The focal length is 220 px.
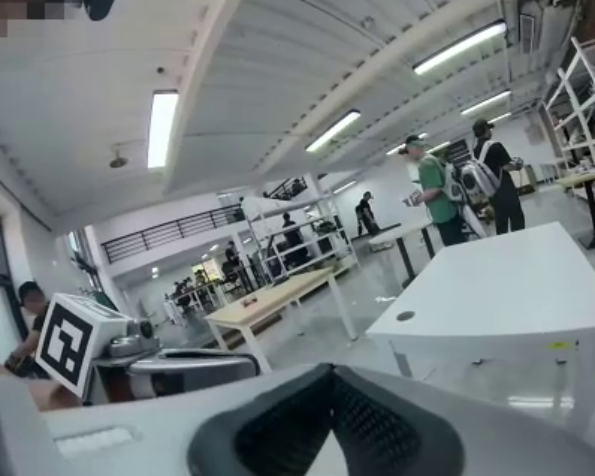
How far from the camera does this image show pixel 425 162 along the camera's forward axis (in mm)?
1791

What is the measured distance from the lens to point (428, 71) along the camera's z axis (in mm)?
2681

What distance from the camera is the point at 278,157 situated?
400.6cm

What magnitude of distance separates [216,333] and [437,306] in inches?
85.11

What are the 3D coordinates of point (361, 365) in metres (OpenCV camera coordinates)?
(0.467, 0.984, 1.537)

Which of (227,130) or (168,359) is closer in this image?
(168,359)

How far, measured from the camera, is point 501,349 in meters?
0.302

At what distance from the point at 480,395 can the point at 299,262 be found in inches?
145.93

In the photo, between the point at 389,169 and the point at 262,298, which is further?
the point at 389,169

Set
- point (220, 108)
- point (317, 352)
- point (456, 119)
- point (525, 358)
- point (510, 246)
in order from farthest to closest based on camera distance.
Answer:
point (456, 119)
point (220, 108)
point (317, 352)
point (510, 246)
point (525, 358)

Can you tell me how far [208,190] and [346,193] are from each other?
10.002 ft

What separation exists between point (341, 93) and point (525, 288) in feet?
10.046

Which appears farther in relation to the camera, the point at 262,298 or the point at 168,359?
the point at 262,298

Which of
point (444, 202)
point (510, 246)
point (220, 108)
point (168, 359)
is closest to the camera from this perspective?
point (168, 359)

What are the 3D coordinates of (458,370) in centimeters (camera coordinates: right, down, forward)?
(91.0, 76.5, 98.1)

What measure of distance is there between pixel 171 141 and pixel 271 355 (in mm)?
2588

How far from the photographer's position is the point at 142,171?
2.900m

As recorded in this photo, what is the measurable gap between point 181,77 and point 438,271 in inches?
94.59

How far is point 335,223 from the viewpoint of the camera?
4718 mm

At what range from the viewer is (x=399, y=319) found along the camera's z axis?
1.838ft

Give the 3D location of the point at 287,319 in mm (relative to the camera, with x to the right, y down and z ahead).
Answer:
(-173, 1273, 3450)

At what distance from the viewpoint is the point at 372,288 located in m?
3.126

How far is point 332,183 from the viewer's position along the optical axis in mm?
5102
